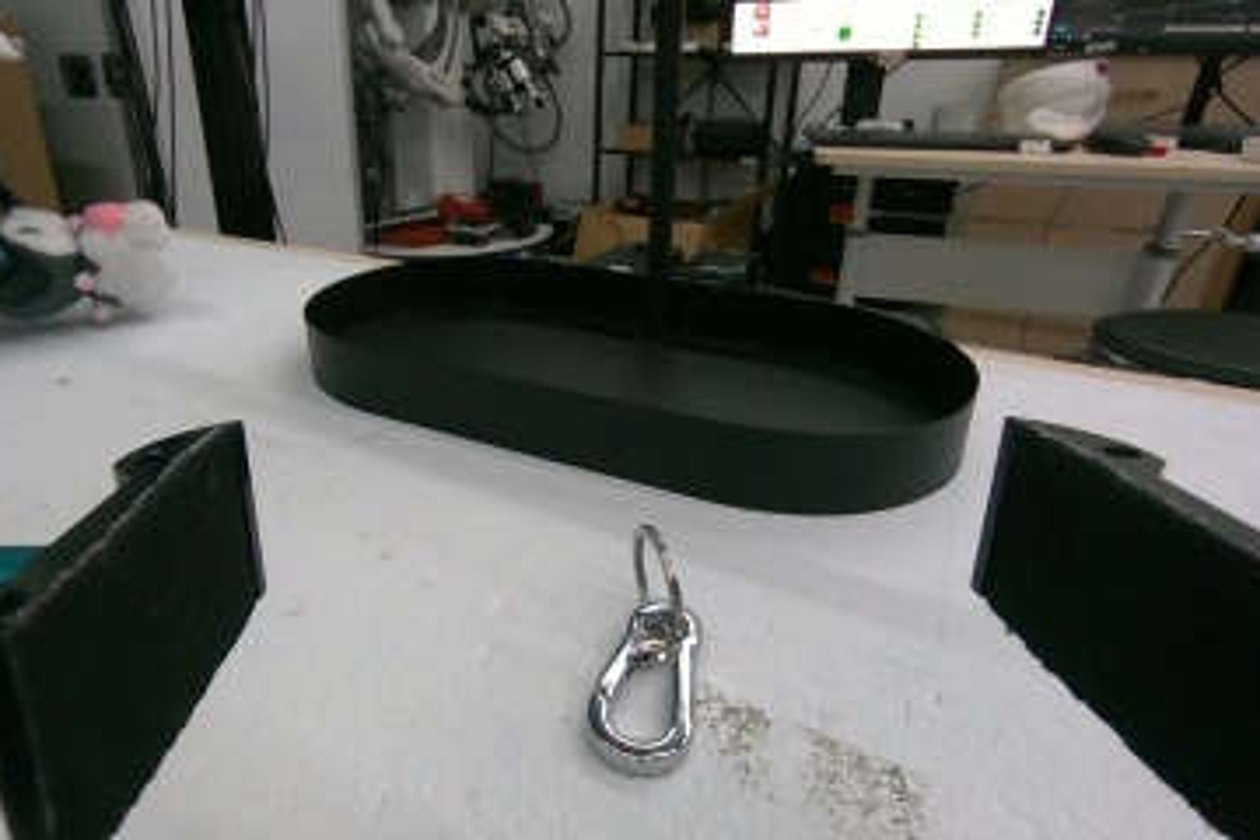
After a left-right mirror of this image, would the white plush toy sit in the right or left half?
Right
A person stands opposite the camera, facing it. Is 'reach left from the silver carabiner' the right advice for getting the white plush toy?
No
